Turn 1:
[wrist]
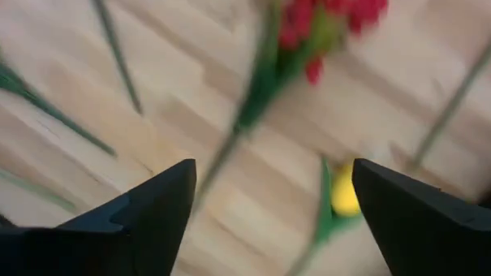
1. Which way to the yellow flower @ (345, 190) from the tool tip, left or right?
right
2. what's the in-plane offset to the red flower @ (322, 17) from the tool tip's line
right by 38 millimetres, up by 63 millimetres
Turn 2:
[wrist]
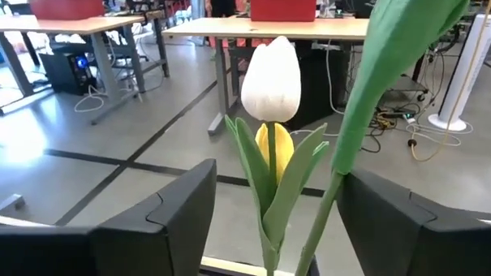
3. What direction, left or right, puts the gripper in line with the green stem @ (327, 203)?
right
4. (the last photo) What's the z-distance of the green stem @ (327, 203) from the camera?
about 107 millimetres
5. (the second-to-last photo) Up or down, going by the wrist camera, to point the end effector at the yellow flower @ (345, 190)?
down
